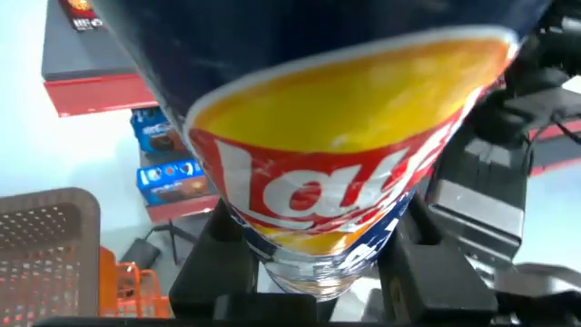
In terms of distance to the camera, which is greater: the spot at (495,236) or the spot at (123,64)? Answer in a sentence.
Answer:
Of the spot at (495,236) and the spot at (123,64), the one farther from the camera is the spot at (495,236).
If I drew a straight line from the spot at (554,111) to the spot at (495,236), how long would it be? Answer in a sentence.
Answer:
A string stretched from the spot at (554,111) to the spot at (495,236) would measure 20.5 cm.
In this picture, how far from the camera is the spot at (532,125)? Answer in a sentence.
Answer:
The spot at (532,125) lies at roughly 46.9 cm from the camera.
